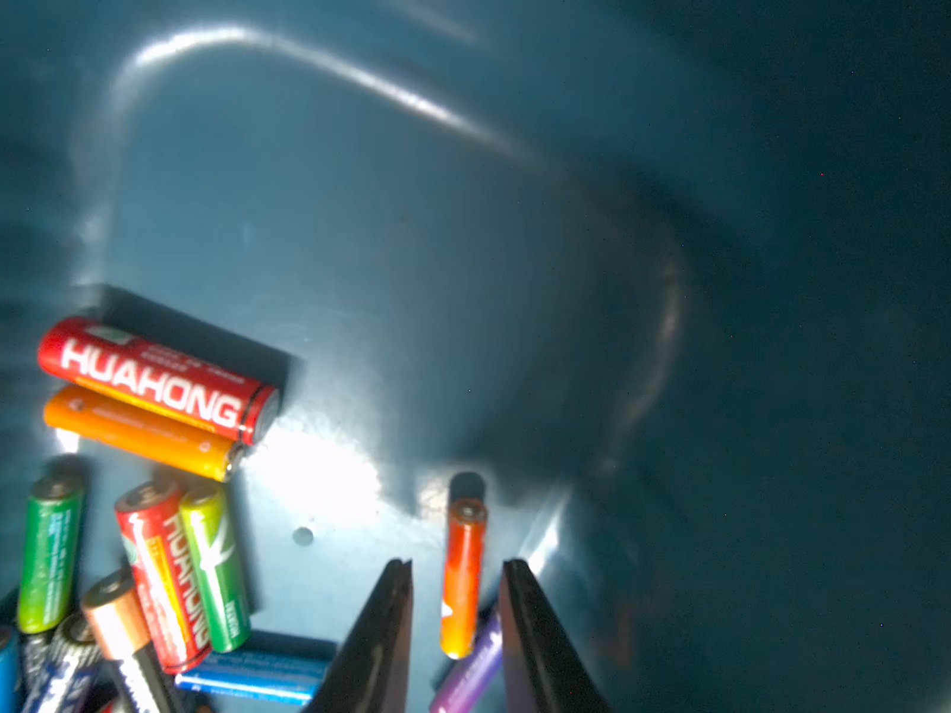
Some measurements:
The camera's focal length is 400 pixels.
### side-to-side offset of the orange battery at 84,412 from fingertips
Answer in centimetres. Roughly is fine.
It comes to 8 centimetres to the left.

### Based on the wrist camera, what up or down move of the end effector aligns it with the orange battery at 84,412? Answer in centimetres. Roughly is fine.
Shift 4 centimetres up to line up.

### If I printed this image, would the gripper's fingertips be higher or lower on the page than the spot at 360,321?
The gripper's fingertips are lower in the image.

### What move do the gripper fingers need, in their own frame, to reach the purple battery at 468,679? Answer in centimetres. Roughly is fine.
Roughly 1 centimetre to the right, 5 centimetres down and 0 centimetres forward.

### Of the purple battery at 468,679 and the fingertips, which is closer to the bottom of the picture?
The purple battery at 468,679 is closer to the bottom edge than the fingertips.

